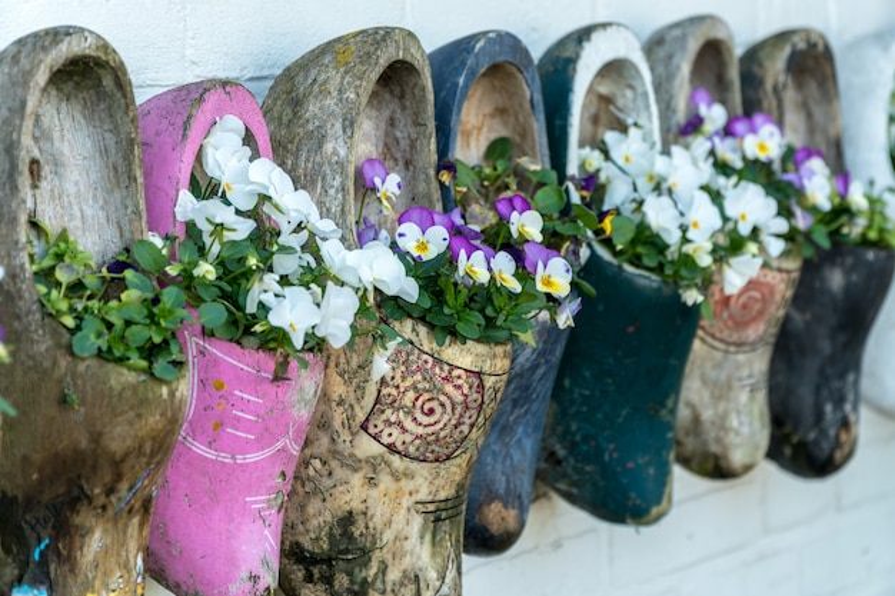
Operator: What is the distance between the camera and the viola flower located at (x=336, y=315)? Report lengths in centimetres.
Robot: 102.5 cm
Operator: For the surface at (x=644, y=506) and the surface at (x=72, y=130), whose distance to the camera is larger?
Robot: the surface at (x=644, y=506)
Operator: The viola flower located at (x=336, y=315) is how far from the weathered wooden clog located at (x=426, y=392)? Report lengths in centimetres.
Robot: 10.0 cm
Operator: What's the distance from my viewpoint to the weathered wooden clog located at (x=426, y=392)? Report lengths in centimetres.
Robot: 110.7 cm
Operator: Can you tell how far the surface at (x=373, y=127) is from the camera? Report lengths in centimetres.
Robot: 120.2 cm
